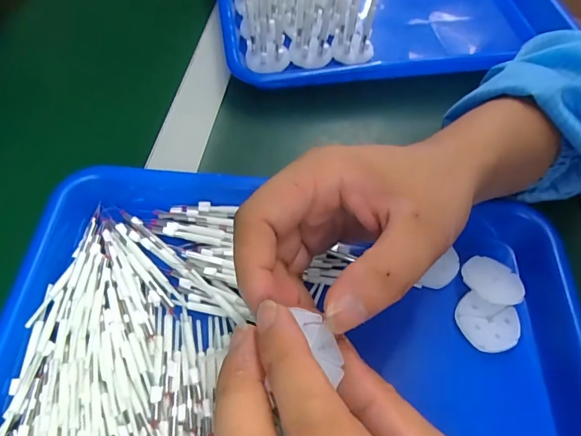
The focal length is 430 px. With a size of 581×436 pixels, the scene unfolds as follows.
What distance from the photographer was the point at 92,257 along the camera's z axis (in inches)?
10.60

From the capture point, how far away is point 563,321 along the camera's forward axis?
29.3 cm

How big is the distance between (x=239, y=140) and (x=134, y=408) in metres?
0.21

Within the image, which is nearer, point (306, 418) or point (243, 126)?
point (306, 418)

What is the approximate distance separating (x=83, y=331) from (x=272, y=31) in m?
0.29

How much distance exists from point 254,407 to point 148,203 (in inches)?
7.63

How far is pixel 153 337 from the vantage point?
0.25m

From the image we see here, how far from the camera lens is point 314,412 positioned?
12.5 centimetres

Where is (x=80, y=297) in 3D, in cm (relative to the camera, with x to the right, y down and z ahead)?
(-12.4, 4.7, 25.4)

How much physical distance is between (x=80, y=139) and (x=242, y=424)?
2.179 ft

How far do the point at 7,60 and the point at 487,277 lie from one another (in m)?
0.65

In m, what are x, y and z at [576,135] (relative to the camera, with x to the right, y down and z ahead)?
(0.172, -0.050, 0.258)

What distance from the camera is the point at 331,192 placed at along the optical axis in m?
0.19

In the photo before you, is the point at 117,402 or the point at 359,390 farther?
the point at 117,402

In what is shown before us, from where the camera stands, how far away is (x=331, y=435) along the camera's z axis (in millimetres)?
121

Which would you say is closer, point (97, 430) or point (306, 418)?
point (306, 418)

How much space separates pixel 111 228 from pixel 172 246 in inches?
1.66

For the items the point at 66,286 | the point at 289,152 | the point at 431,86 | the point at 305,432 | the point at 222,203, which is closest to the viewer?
the point at 305,432

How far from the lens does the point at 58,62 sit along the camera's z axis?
621 mm

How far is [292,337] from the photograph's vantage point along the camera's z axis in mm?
146

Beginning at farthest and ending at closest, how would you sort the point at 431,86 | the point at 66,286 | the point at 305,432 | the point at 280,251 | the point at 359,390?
1. the point at 431,86
2. the point at 66,286
3. the point at 280,251
4. the point at 359,390
5. the point at 305,432

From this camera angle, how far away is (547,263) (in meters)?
0.29

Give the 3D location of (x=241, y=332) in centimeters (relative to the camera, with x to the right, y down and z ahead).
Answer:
(-1.8, 4.3, 16.3)
